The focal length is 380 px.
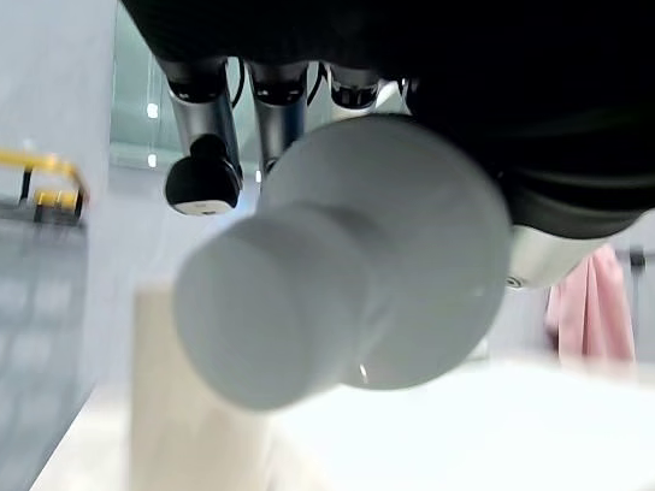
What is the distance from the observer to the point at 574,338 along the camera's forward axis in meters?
0.794

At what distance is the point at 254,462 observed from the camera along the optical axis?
0.207 m

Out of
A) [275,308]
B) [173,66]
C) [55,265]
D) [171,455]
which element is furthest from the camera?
[55,265]

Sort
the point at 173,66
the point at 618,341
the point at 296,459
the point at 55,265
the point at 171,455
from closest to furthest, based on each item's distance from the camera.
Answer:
the point at 173,66, the point at 171,455, the point at 296,459, the point at 55,265, the point at 618,341

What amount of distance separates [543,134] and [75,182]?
55.9cm

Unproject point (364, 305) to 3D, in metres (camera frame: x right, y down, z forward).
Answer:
(0.007, 0.011, 0.068)

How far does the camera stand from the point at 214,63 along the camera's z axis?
0.087 metres

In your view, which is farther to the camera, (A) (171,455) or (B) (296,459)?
(B) (296,459)

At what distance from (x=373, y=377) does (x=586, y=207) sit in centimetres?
5.6

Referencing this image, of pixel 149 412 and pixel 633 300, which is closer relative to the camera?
pixel 149 412

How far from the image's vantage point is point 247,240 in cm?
6.1

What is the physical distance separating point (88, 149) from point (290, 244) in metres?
0.550

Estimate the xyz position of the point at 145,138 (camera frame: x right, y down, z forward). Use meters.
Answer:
(-0.251, -0.146, 0.529)

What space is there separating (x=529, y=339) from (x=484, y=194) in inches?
32.91

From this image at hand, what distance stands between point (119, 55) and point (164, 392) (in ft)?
1.675

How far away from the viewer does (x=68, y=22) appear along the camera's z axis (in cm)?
50.9

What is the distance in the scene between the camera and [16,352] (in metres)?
0.441

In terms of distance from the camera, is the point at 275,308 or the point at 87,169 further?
the point at 87,169

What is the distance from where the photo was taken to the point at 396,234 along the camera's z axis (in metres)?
0.073

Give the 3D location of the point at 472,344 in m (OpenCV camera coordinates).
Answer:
(0.034, 0.023, 0.086)

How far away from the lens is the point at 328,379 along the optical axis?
5.9 centimetres

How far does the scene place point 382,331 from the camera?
0.254 ft

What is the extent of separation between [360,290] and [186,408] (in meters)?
0.176
